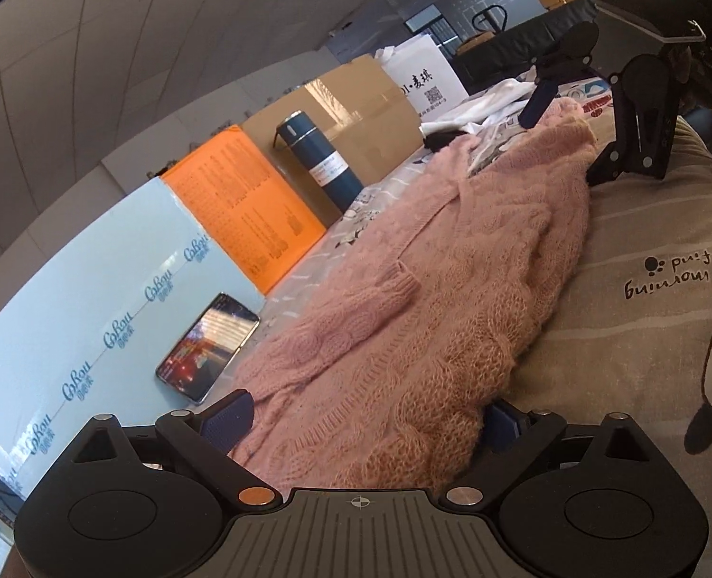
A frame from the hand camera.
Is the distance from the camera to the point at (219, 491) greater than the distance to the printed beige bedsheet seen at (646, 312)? No.
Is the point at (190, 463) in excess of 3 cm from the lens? Yes.
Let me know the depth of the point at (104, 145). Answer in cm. 307.7 cm, roughly.
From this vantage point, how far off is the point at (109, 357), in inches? 14.2 in, roughly.
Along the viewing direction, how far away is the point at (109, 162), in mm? 3345 mm from the camera.
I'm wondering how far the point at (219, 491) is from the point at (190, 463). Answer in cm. Around 1.2 cm.
